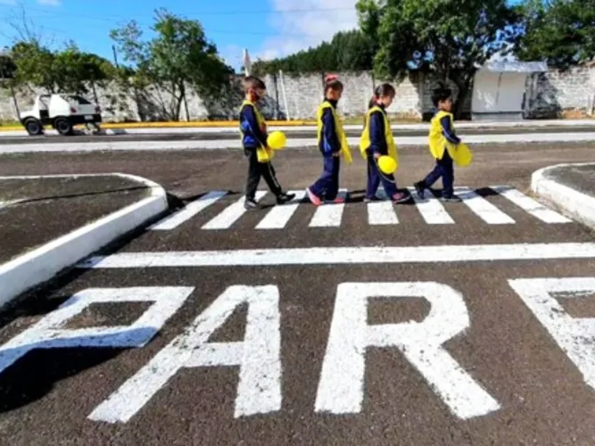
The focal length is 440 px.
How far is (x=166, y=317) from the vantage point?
10.9 ft

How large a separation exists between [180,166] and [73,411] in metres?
9.50

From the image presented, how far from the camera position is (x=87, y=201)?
657 cm

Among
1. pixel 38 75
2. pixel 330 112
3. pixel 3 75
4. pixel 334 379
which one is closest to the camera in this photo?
pixel 334 379

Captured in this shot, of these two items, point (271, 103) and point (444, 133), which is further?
point (271, 103)

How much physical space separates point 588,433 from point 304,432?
4.33 ft

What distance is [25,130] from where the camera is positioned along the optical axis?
73.3 ft

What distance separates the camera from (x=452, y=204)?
20.1 feet

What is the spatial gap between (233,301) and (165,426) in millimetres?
1326

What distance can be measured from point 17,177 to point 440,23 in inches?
781

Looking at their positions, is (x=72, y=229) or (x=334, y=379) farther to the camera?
(x=72, y=229)

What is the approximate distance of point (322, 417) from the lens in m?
2.16

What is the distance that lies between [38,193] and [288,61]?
58621 millimetres

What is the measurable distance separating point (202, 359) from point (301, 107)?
25097 millimetres

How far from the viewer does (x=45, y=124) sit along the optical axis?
20691mm

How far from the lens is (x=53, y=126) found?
20365mm

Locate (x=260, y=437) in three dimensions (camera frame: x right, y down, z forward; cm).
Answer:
(-16, 101, 208)

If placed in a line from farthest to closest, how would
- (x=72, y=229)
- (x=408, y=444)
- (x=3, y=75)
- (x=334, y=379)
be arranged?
(x=3, y=75) > (x=72, y=229) > (x=334, y=379) > (x=408, y=444)

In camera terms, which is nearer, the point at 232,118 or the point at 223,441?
the point at 223,441

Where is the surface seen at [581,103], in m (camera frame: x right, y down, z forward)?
(16.23, -6.88, 23.20)

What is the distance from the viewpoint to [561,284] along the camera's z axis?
3.31 m

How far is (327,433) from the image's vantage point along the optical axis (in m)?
2.06

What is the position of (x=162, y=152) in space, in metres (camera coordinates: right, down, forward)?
(-3.98, -2.11, 13.63)
